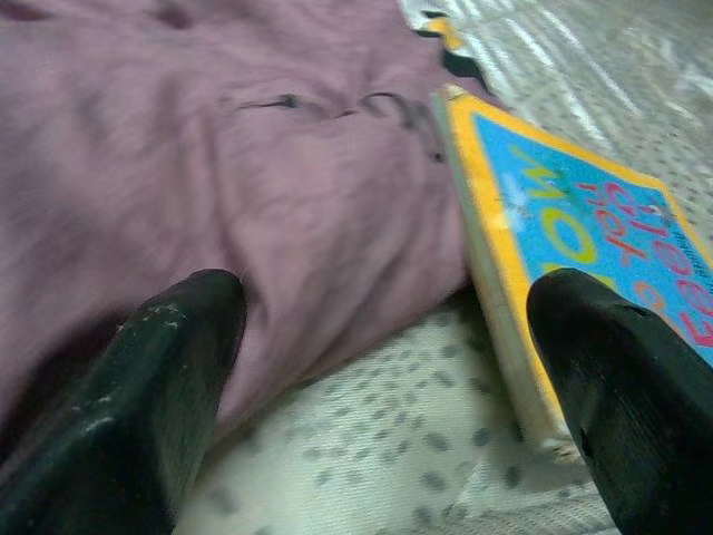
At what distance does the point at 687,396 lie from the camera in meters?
0.06

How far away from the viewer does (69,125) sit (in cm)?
10.0

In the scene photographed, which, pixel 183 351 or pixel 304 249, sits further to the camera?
pixel 304 249

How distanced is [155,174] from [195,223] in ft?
0.05

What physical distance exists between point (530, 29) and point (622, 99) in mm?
108

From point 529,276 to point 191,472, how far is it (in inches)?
4.77

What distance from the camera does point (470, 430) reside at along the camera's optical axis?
13.6 centimetres

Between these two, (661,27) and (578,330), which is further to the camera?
(661,27)

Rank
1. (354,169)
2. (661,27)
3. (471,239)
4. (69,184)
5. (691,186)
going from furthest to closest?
1. (661,27)
2. (691,186)
3. (471,239)
4. (354,169)
5. (69,184)

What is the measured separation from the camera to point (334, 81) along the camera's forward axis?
162 mm

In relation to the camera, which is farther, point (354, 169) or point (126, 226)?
point (354, 169)

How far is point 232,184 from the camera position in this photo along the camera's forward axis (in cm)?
10.9

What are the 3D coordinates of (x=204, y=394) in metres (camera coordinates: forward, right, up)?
(0.079, -0.027, -0.022)

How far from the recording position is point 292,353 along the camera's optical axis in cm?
10.0

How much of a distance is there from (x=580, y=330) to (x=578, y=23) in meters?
0.50

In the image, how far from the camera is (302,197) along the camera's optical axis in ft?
0.35

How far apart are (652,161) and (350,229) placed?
289 mm

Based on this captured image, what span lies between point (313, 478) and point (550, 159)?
7.02 inches

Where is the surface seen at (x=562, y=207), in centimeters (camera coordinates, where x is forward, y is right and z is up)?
(19.5, 8.7, 2.6)

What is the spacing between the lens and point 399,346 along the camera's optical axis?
5.93 inches

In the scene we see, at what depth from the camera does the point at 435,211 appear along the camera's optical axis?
14.2cm

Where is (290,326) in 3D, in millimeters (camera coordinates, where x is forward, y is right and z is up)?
(97, -15, -12)

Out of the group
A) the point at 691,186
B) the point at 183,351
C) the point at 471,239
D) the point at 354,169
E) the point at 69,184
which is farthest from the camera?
the point at 691,186
